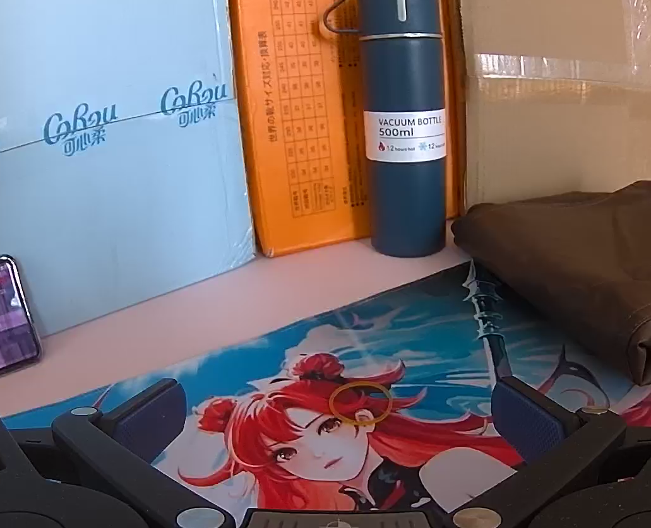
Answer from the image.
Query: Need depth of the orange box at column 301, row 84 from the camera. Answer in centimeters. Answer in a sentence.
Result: Looking through the camera, the orange box at column 301, row 84 is about 37 cm away.
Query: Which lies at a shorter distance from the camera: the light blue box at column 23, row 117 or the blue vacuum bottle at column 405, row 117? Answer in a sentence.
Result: The nearer to the camera, of the light blue box at column 23, row 117 and the blue vacuum bottle at column 405, row 117, is the light blue box.
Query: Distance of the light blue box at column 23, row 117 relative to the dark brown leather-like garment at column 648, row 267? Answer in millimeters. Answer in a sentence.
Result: The direct distance between the dark brown leather-like garment at column 648, row 267 and the light blue box at column 23, row 117 works out to 408 mm.
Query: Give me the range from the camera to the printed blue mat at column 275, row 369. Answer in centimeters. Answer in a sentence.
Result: From the viewpoint of this photo, the printed blue mat at column 275, row 369 is 25 cm away.
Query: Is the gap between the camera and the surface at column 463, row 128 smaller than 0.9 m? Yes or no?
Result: Yes
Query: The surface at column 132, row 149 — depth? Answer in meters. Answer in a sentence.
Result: From where the picture was taken, the surface at column 132, row 149 is about 0.31 m away.
